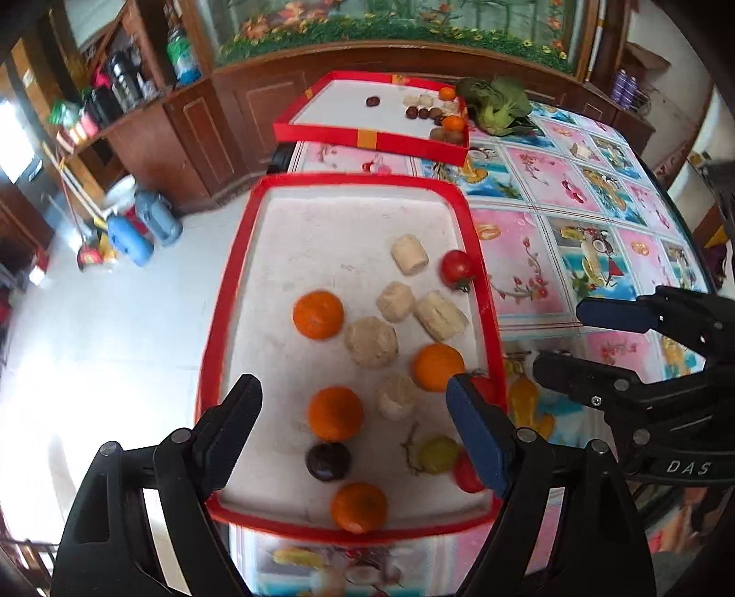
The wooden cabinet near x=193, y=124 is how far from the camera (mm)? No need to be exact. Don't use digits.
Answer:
nine hundred seventy millimetres
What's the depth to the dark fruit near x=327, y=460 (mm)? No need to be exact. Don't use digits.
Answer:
one hundred fifty millimetres
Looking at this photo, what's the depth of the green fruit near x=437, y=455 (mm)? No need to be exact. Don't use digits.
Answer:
one hundred fifty-four millimetres
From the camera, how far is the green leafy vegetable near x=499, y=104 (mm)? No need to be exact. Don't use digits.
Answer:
three hundred seven millimetres
